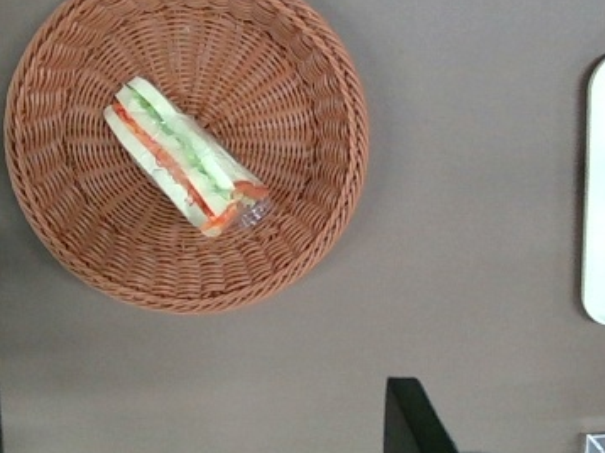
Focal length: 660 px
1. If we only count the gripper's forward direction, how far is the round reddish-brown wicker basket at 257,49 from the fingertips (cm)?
Around 40.5 centimetres.
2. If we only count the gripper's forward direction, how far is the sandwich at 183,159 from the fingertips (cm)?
Around 33.1 centimetres.
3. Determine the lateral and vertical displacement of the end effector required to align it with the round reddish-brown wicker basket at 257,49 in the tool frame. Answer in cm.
Right 2.4 centimetres, up 9.3 centimetres.
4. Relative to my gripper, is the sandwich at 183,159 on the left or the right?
Left.
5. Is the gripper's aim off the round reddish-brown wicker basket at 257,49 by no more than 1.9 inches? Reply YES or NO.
NO.
